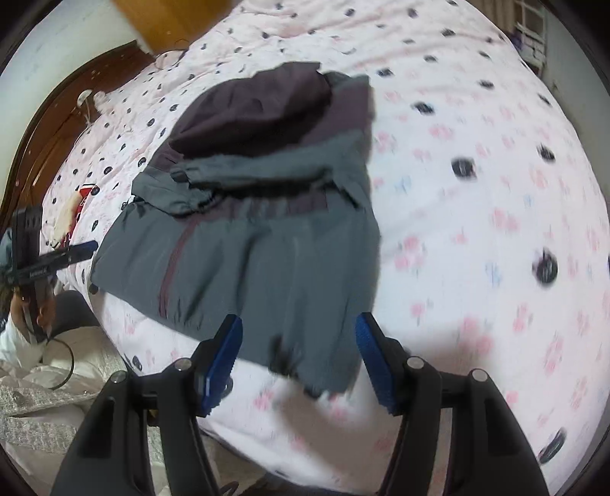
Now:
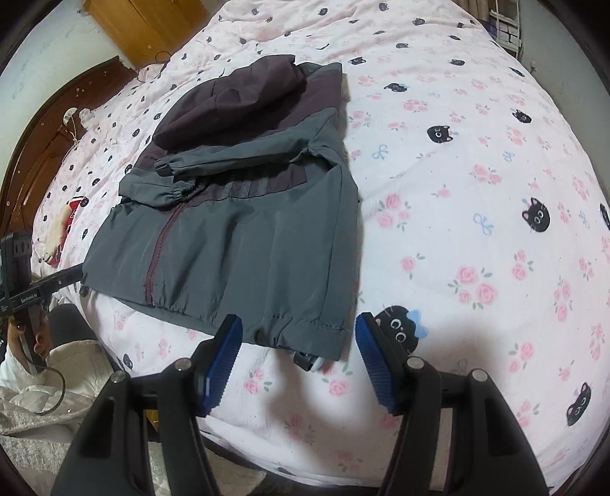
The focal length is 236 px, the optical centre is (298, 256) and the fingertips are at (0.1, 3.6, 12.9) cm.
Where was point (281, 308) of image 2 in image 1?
[296, 343]
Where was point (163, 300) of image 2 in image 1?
[178, 316]
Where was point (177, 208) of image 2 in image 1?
[193, 219]
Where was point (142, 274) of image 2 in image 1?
[155, 284]
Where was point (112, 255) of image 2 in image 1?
[124, 258]
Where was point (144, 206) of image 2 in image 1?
[158, 211]
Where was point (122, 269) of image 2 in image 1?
[135, 275]
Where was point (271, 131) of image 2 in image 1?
[292, 146]
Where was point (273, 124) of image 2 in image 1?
[295, 138]
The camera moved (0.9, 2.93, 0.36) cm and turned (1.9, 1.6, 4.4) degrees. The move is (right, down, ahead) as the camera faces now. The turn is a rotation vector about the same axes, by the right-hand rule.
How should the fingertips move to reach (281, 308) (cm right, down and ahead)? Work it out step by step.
In image 1: (296, 343)
Lens distortion: too large to triangulate
Depth by eye ≈ 13.1 cm
Right of the camera = (x - centre x) × depth / focal length = (281 - 298) × 13.1 / 236 = -0.9 cm
Down from the camera = (y - centre y) × depth / focal length = (308 - 256) × 13.1 / 236 = 2.9 cm
From the fingertips = (right, down, depth) - fingertips = (-0.9, 2.9, 13.1) - (0.1, 3.6, 12.9) = (-1.0, -0.7, 0.2) cm
If I closed now, would that point be between the fingertips? yes
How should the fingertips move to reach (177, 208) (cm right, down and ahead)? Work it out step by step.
In image 1: (193, 219)
Lens distortion: too large to triangulate
Depth by eye ≈ 23.0 cm
Right of the camera ≈ -13.2 cm
Down from the camera ≈ -5.3 cm
From the fingertips = (right, down, depth) - fingertips = (-13.2, -5.3, 23.0) - (0.1, 3.6, 12.9) = (-13.3, -8.9, 10.1) cm
If I closed now, would that point be between the fingertips? no
